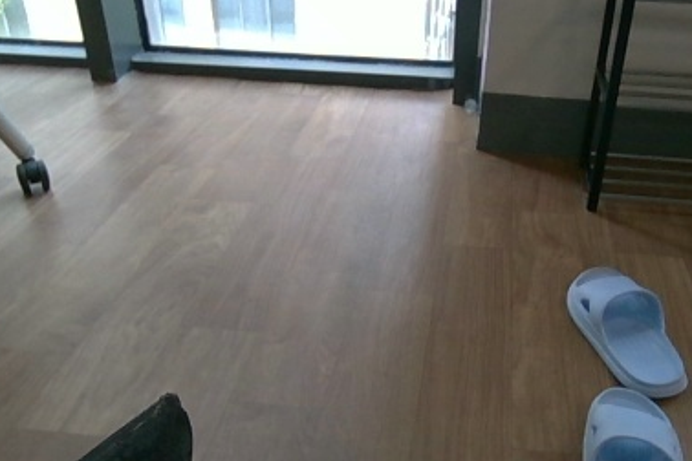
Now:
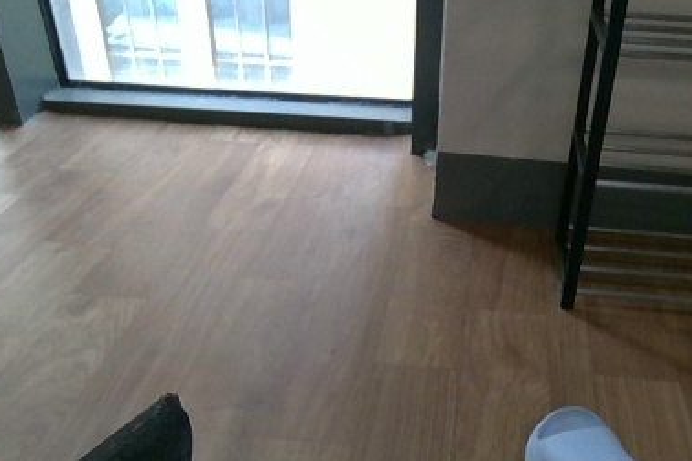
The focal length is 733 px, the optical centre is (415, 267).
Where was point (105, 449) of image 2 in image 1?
on the gripper
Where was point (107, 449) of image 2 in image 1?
on the gripper
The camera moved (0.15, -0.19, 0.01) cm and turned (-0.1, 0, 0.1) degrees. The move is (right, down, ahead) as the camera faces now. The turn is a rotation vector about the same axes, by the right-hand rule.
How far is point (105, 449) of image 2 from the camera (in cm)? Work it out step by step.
Match in image 1: it moves with the camera, so can't triangulate
Depth ≈ 8.5 cm
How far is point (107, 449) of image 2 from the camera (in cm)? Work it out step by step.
Match in image 1: it moves with the camera, so can't triangulate
Depth ≈ 8.5 cm
